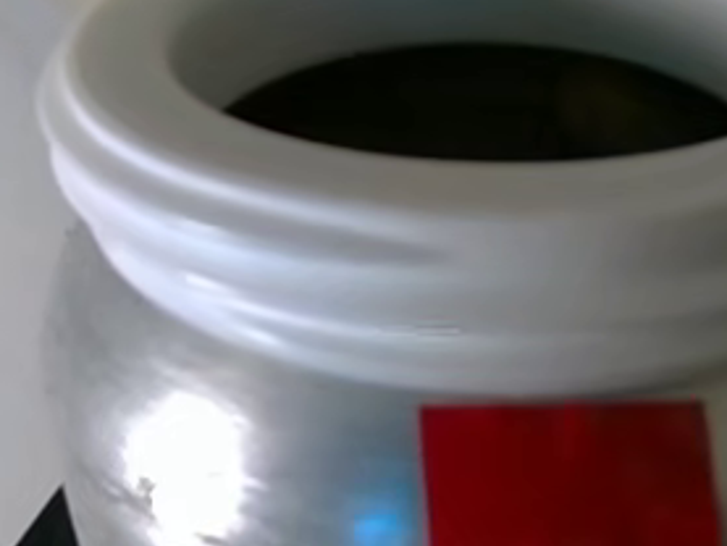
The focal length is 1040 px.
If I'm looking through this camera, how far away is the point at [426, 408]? Roughly 0.059 m.
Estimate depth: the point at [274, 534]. Close to 0.061 m.
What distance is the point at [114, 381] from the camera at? That's 0.068 m.
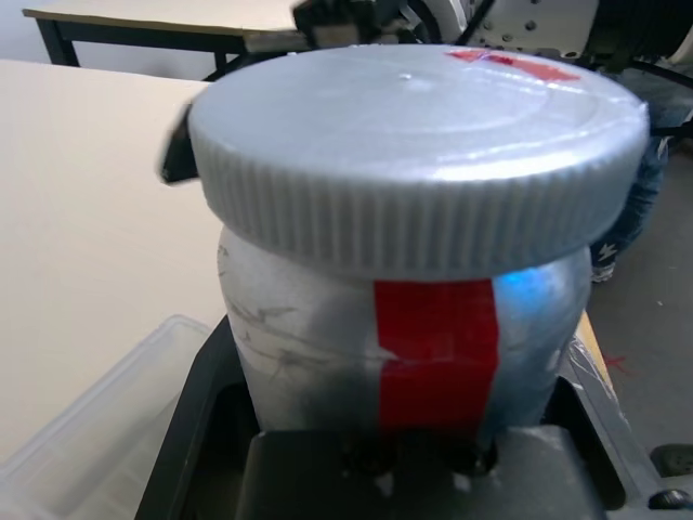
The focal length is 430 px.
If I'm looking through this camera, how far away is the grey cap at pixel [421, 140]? Roughly 0.052 m.
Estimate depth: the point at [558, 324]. Close to 0.062 m.
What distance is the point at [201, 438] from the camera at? That's 0.070 m.
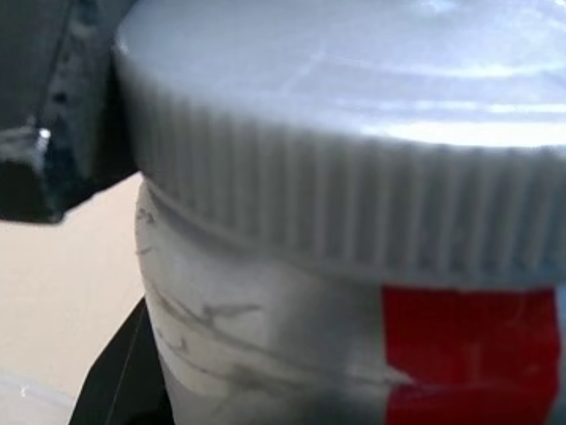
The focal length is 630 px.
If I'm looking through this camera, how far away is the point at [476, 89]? Roughly 0.048 m.
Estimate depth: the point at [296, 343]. Close to 0.056 m.
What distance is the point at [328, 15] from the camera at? That's 0.060 m.
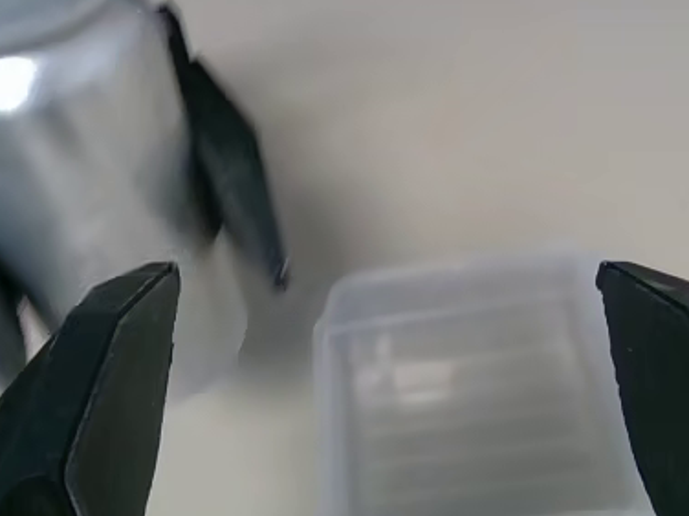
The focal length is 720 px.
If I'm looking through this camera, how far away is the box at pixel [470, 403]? Roughly 0.264 m.
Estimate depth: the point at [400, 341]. Close to 0.289 m.
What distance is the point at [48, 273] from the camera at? That's 0.162 m.
